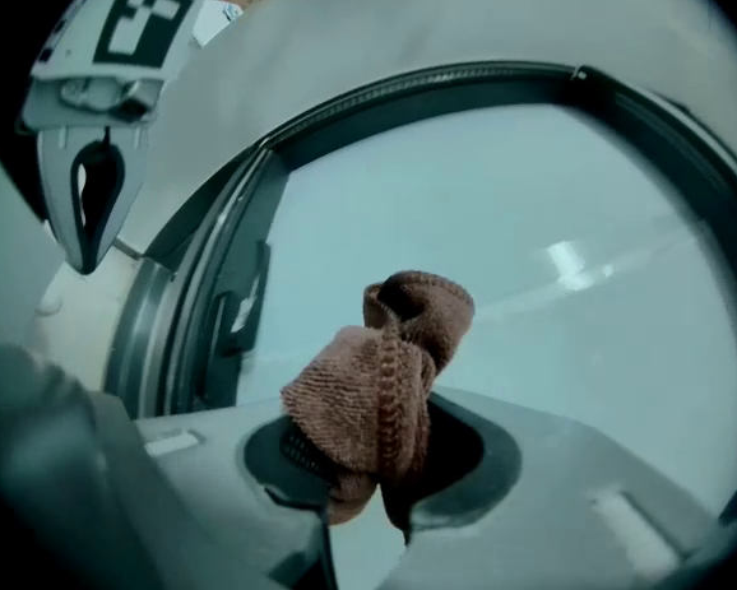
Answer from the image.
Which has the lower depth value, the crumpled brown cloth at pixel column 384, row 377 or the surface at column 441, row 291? The crumpled brown cloth at pixel column 384, row 377
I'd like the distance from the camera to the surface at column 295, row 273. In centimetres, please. 23.6 cm
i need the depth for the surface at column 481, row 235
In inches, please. 6.6 in
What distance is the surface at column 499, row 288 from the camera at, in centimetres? 14.4 cm
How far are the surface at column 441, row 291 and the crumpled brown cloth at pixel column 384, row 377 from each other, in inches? 1.7 in
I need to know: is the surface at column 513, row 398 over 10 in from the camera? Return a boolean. False
